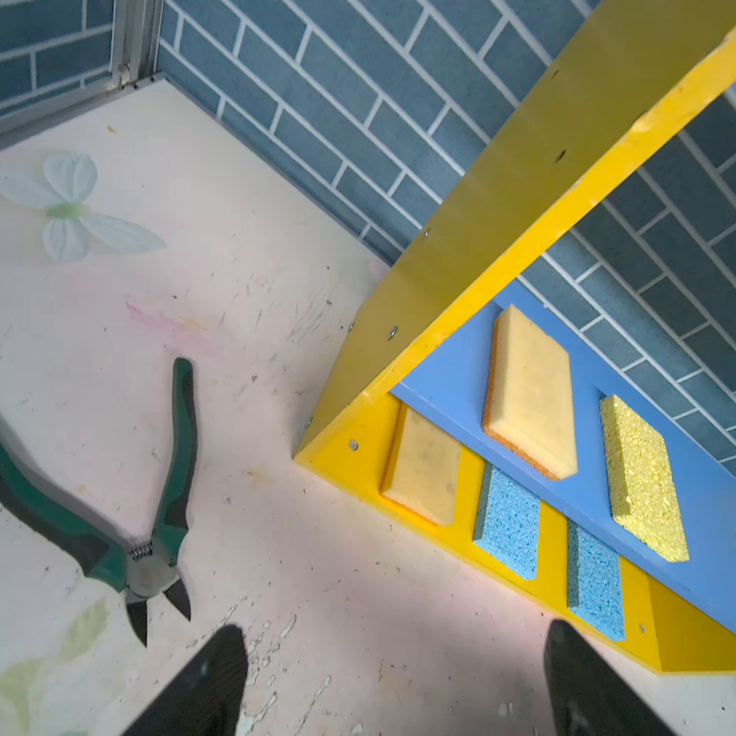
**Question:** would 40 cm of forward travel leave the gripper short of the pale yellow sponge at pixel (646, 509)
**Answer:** no

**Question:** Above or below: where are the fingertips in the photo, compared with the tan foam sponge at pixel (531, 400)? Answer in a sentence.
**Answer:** In the photo, the fingertips are below the tan foam sponge at pixel (531, 400).

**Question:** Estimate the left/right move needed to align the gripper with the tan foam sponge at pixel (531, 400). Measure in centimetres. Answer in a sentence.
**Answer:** Taken left-right from the claw, the tan foam sponge at pixel (531, 400) is located 10.1 cm to the right.

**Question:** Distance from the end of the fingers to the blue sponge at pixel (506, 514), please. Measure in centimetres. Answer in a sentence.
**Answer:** Distance from the claw tips to the blue sponge at pixel (506, 514) is estimated at 36.5 cm.

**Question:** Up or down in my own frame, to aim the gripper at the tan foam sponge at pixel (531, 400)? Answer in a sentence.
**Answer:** In the end effector's frame, pointing straight at the tan foam sponge at pixel (531, 400) requires the gripper to move down.

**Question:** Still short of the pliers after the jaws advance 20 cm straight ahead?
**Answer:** no

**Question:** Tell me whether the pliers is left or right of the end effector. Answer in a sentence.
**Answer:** Measured against the claw, the pliers lie left.

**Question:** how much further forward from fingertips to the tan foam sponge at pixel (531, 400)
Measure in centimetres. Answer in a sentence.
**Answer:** Along where the gripper points, the separation between its tips and the tan foam sponge at pixel (531, 400) is 19.5 cm.

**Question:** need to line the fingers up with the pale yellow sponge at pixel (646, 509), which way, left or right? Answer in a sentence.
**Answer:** In this image, the pale yellow sponge at pixel (646, 509) sits on the gripper's right.

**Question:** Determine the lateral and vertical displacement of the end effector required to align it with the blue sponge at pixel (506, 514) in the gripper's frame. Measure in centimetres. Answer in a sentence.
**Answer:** To line the gripper up with the blue sponge at pixel (506, 514) in its own frame, it should move 12.6 cm to the right and 20.5 cm down.

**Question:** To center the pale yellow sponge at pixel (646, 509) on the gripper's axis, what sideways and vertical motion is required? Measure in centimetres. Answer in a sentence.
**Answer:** The sideways and vertical offset from the gripper's axis to the pale yellow sponge at pixel (646, 509) is 20.4 cm to the right and 12.8 cm down.

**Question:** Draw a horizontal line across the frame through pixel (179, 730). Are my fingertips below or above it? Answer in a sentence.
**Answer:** In the frame, the fingertips are above pixel (179, 730).

